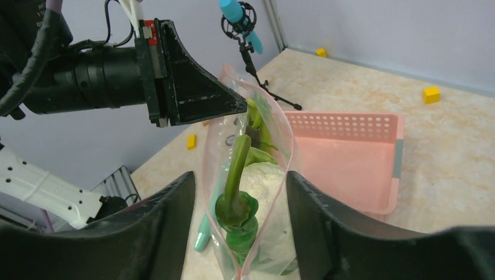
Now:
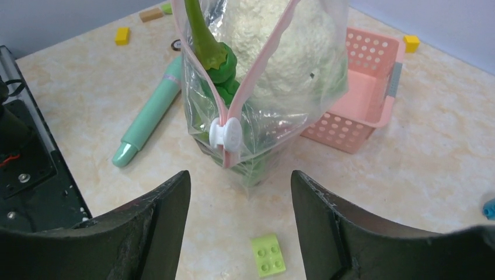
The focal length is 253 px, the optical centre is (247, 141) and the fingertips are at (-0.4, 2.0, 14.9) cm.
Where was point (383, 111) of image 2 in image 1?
[390, 195]
